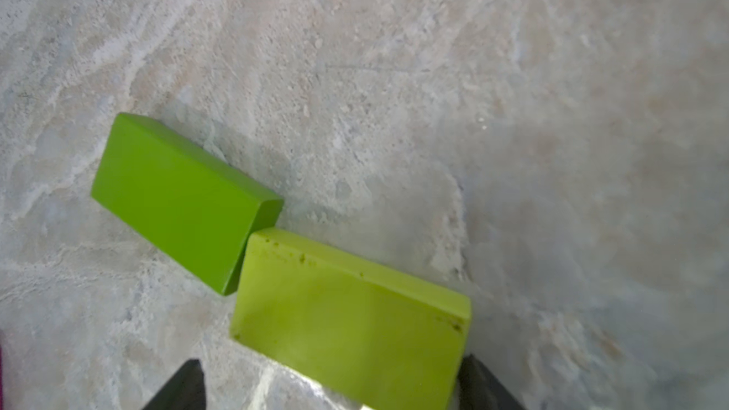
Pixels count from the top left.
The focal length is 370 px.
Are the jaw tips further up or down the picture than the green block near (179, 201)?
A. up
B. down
B. down
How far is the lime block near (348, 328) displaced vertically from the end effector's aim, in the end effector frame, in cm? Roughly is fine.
up: 1 cm
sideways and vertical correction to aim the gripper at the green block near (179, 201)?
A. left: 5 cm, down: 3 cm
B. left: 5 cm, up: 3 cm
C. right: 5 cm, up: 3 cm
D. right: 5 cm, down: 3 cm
B. left: 5 cm, up: 3 cm
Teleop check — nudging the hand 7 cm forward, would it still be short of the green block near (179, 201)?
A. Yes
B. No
B. No
